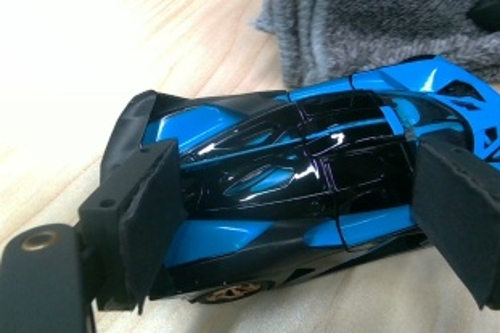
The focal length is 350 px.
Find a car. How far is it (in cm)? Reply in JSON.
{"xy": [298, 156], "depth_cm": 9.4}
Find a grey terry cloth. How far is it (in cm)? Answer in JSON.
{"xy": [367, 5], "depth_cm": 14.6}
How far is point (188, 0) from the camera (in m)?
0.21
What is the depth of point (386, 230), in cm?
9.3
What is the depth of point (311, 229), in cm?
8.9
